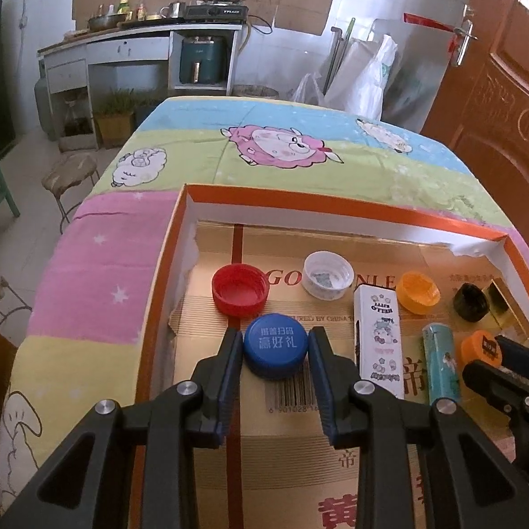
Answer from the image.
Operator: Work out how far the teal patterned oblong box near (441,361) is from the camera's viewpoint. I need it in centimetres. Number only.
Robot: 12.7
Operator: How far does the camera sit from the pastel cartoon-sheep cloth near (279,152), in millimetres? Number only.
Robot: 277
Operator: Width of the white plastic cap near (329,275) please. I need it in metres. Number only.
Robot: 0.031
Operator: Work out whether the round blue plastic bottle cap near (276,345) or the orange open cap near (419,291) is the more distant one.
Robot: orange open cap
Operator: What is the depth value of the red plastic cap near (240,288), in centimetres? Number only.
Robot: 14.7
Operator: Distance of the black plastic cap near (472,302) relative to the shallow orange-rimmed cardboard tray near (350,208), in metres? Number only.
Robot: 0.116
